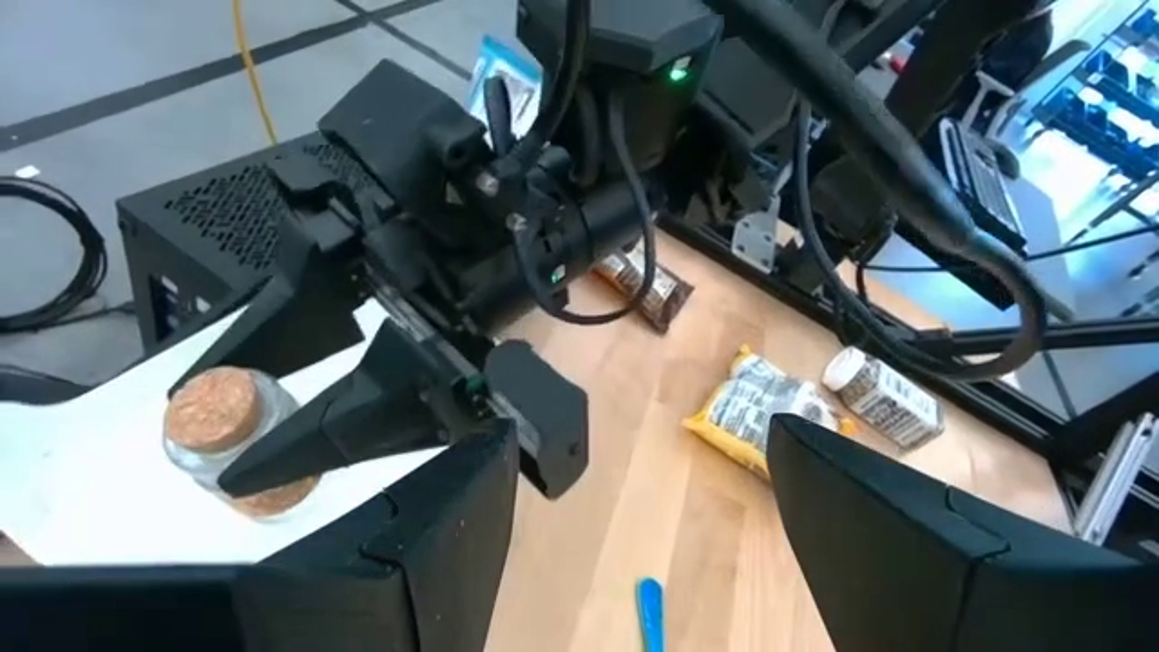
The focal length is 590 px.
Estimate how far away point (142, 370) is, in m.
0.257
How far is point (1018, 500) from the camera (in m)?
0.584
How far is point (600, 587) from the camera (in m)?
0.345
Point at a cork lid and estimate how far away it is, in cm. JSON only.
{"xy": [214, 406], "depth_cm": 18.8}
